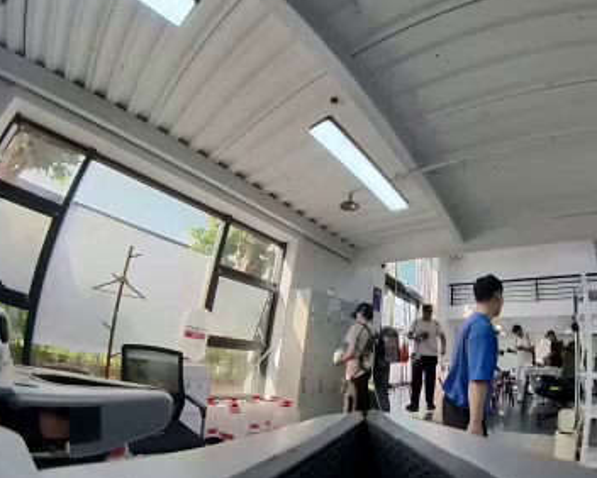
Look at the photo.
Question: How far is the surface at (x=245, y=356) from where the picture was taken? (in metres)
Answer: 3.20 m

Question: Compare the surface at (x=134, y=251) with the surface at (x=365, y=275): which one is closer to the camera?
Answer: the surface at (x=134, y=251)

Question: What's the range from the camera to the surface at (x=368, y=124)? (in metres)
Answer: 2.02 m

